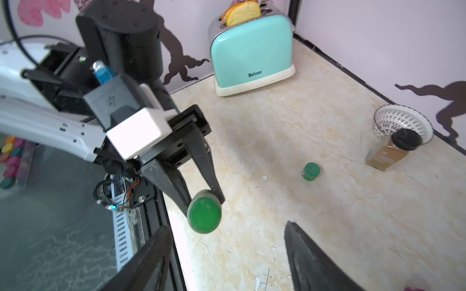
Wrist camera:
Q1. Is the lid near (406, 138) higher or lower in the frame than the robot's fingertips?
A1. Higher.

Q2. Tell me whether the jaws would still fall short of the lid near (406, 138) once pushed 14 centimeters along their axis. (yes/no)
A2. Yes.

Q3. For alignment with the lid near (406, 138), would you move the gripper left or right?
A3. Right.

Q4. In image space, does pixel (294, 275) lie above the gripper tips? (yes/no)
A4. No.

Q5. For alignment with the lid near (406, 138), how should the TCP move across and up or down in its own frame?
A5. 35.4 centimeters to the right, 5.5 centimeters down.

